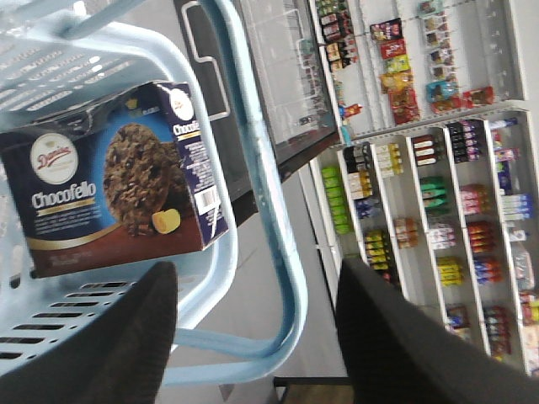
Where is the basket near 50,354 left-right relative to the gripper fingers, and how far?
Answer:
Left 1.4 in
Point to the Chocofello cookie carton.
Answer:
119,177
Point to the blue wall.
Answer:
The camera can't see the blue wall from here.
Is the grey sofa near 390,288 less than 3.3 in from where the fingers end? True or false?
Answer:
I can't see the grey sofa here.
